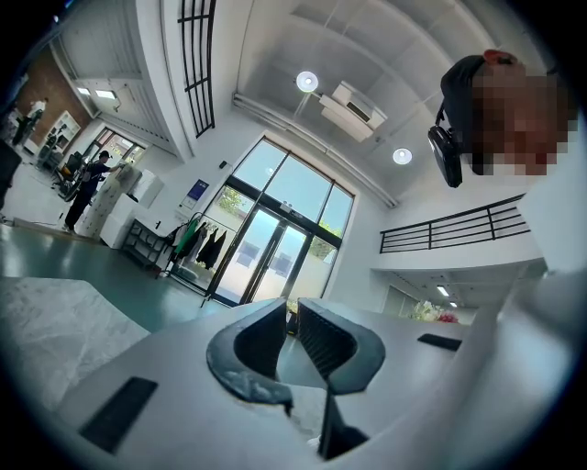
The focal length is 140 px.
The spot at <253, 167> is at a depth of 327 centimetres.
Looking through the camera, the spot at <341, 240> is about 376 centimetres away.
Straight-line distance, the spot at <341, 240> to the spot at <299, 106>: 376 centimetres.
